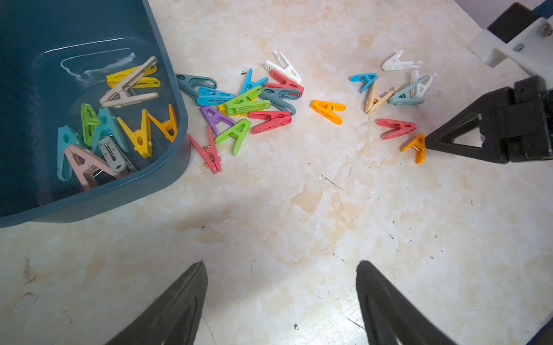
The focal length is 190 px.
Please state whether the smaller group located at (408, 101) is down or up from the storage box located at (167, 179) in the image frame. up
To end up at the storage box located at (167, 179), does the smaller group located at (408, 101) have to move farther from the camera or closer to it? closer
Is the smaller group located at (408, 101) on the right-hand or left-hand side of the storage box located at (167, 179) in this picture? right
